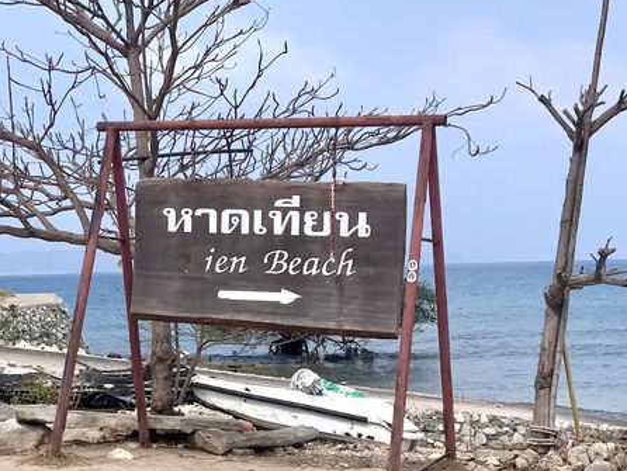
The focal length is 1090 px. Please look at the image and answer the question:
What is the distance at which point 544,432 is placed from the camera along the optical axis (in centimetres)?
1013

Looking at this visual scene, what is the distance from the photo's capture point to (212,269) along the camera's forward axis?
29.8 feet

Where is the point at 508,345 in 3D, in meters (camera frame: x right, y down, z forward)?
(9.69, 5.46, 53.92)

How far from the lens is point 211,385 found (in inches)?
588

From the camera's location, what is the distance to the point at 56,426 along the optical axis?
29.8 ft

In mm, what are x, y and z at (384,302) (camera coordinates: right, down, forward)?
(550, 523, 8439)

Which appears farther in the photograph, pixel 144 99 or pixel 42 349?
pixel 42 349

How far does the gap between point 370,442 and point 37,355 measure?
498 inches

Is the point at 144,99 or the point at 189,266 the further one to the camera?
the point at 144,99

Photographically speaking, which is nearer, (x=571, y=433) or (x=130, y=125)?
(x=130, y=125)

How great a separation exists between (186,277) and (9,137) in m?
3.07

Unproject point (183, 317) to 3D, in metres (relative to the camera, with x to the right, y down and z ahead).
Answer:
(-1.07, 0.67, 9.05)

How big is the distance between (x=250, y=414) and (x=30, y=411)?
17.1 ft

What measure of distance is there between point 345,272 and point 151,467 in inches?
87.0

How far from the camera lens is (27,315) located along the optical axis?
117ft

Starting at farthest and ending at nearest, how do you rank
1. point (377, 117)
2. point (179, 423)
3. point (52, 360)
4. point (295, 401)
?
point (52, 360) > point (295, 401) > point (179, 423) > point (377, 117)

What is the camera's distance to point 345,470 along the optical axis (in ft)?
30.5

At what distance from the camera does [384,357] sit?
4566 centimetres

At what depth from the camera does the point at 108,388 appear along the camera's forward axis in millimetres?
14258

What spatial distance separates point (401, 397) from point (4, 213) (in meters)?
5.27

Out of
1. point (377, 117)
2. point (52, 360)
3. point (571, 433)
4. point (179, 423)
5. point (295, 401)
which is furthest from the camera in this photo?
point (52, 360)

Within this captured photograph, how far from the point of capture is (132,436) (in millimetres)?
10231

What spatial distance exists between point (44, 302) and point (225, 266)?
99.8ft
